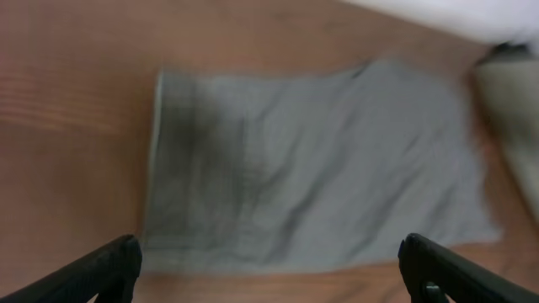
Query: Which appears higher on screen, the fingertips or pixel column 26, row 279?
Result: The fingertips
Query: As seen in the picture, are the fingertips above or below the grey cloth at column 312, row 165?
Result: Below
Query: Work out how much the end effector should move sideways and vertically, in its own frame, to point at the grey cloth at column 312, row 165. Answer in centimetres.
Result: Right by 5.6cm / down by 11.0cm
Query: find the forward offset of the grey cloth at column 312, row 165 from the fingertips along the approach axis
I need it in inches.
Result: 10.2in
